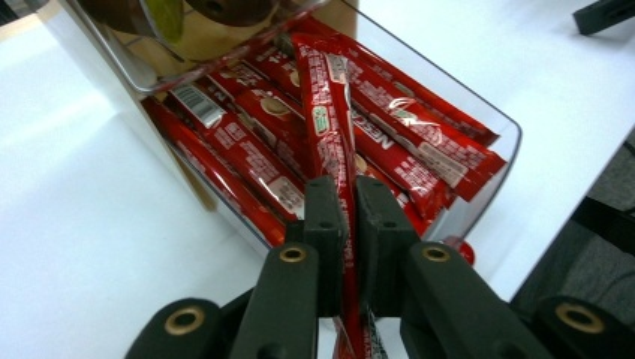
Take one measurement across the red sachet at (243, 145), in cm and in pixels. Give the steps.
Real size ≈ 1.7 cm
Endpoints: (229, 161), (254, 135)
Apparent size = √((254 - 229)² + (161 - 135)²) = 36 px
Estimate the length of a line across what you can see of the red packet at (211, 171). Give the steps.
Real size ≈ 1.1 cm
Endpoints: (205, 178), (224, 160)
Apparent size = √((224 - 205)² + (178 - 160)²) = 26 px
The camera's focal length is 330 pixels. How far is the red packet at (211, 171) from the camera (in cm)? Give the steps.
Distance = focal length · real size / apparent size = 330 · 1.1 / 26 = 14.0 cm
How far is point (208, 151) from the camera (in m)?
0.142
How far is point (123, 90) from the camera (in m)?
0.118
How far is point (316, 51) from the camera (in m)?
0.132
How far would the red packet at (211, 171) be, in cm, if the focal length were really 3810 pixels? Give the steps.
Distance = focal length · real size / apparent size = 3810 · 1.1 / 26 = 161.2 cm
